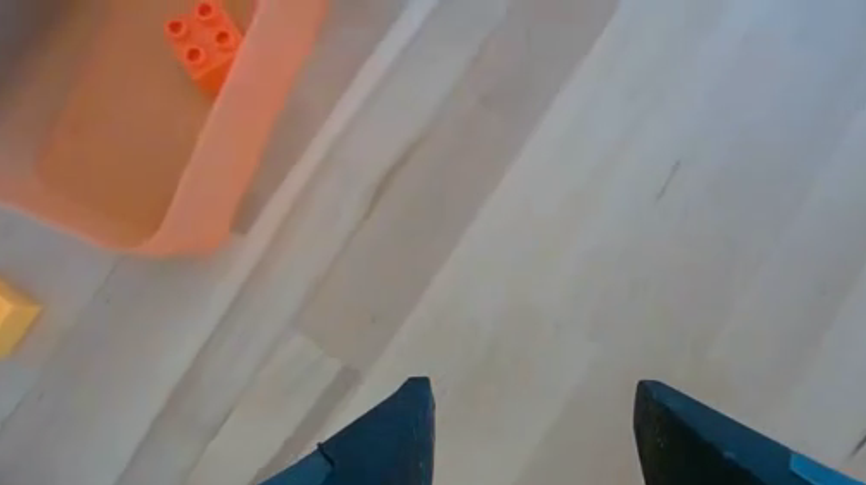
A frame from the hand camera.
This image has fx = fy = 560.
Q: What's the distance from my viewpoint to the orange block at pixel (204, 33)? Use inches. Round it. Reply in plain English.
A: Depth: 11 inches.
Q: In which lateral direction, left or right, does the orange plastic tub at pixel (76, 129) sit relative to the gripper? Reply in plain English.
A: Should be left.
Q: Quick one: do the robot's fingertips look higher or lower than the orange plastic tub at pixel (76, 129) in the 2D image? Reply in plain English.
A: The robot's fingertips are lower in the 2D image.
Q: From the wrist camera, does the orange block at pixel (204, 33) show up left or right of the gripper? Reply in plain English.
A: Left, judging by the image.
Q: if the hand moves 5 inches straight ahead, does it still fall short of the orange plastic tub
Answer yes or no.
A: Yes.
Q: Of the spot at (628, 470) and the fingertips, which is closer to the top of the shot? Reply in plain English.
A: The fingertips are closer to the top edge than the spot at (628, 470).
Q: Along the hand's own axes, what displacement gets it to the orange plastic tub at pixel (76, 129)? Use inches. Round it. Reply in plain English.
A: Move the gripper 9 inches to the left, 2 inches up and 8 inches forward.
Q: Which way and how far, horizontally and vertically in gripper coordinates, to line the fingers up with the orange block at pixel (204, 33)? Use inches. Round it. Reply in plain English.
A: In the gripper's own frame, pointing the fingers straight at the orange block at pixel (204, 33) calls for a shift of 6 inches to the left and 4 inches up.
